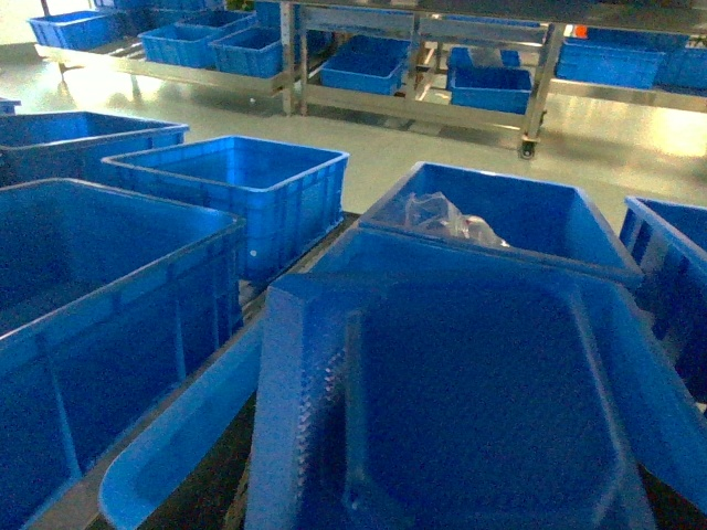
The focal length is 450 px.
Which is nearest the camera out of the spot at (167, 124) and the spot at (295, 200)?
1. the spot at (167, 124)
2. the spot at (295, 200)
2
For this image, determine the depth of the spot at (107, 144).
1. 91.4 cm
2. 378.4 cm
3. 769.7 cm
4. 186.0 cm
1
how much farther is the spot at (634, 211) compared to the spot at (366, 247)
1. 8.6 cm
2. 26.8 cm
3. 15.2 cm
2
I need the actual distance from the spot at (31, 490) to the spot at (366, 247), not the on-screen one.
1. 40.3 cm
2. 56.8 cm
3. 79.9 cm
1
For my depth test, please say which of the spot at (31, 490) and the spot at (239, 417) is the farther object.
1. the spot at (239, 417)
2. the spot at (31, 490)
2
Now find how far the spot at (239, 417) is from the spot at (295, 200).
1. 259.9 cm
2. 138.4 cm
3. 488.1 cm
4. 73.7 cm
4
